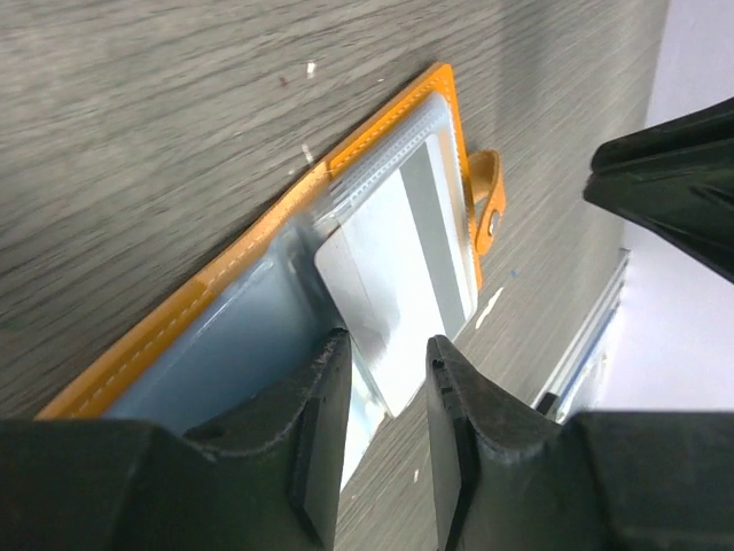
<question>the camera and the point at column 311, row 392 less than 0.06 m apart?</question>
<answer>No</answer>
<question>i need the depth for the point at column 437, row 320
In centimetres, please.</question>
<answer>18.0</answer>
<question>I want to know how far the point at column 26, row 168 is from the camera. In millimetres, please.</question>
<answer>79</answer>
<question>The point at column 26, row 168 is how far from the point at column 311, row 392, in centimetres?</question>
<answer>5.9</answer>
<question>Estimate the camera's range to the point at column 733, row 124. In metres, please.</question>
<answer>0.156</answer>
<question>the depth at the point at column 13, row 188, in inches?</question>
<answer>3.1</answer>
